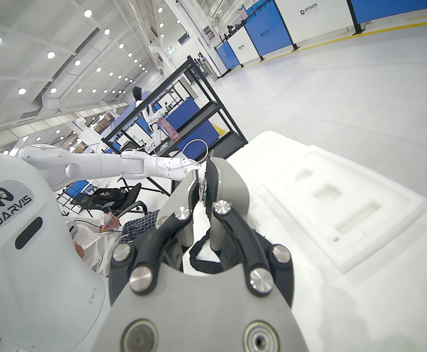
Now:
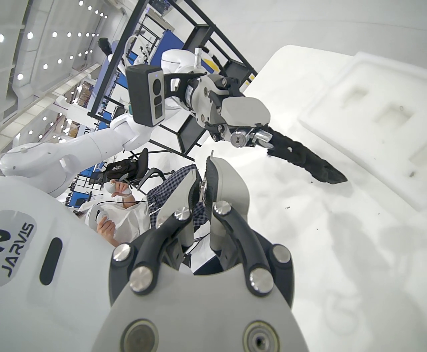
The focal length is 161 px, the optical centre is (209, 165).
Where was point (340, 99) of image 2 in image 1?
[293, 175]
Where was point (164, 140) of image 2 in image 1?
[160, 181]
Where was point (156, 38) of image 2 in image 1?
[181, 99]
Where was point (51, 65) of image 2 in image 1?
[85, 91]
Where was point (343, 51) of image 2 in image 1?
[323, 143]
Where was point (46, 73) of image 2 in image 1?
[78, 96]
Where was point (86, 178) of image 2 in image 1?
[70, 198]
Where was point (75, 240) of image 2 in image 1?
[52, 227]
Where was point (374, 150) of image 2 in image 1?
[310, 216]
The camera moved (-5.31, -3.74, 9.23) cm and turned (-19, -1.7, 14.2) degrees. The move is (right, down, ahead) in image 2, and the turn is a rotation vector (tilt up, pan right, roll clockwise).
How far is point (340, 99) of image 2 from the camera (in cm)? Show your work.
In image 1: (293, 175)
Lens distortion: too large to triangulate
Estimated depth ~ 35.4 cm
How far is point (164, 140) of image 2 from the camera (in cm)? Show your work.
In image 1: (160, 181)
Lens distortion: small
With the camera's turn undone = (160, 181) rotated by (19, 1.7, -14.2) degrees = (163, 139)
Shift in x = 163 - 164 = -1 px, too small to triangulate
Estimated depth ~ 287.1 cm
